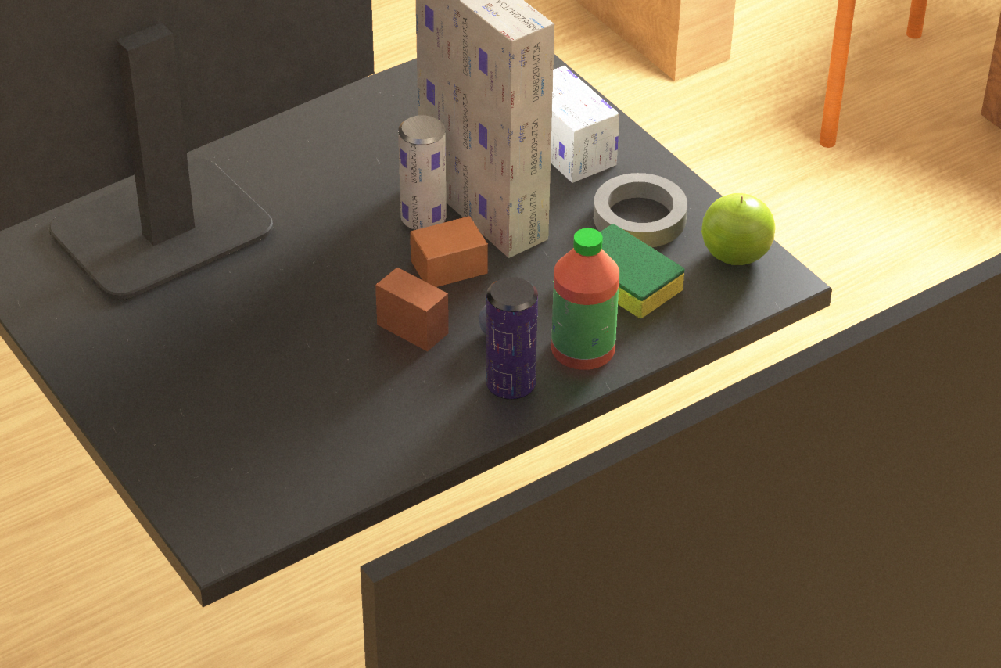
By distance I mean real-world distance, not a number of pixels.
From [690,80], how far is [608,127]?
1.34m

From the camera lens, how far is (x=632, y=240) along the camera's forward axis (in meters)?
2.46

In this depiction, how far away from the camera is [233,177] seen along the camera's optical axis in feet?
8.51

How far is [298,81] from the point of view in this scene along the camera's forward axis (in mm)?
2519

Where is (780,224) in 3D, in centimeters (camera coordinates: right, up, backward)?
(46.0, 18.0, -358.4)

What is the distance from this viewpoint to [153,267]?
8.064 feet

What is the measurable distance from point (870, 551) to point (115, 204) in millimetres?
990

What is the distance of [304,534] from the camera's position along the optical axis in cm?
217.5

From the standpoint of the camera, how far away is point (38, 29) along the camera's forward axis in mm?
2249

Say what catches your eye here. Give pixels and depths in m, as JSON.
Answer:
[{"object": "sponge", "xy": [641, 272], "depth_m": 2.424}]

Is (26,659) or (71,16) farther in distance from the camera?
(26,659)

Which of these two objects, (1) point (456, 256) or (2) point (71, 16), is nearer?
(2) point (71, 16)

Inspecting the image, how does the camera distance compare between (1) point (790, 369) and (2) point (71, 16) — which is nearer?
(1) point (790, 369)

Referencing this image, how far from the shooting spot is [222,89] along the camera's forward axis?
2.45 meters

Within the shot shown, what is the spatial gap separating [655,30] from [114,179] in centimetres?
163.7

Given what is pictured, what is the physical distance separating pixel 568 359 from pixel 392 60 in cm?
167.1

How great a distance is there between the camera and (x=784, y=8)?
159.38 inches

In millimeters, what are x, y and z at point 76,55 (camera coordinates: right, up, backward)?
(-448, 293, -2298)
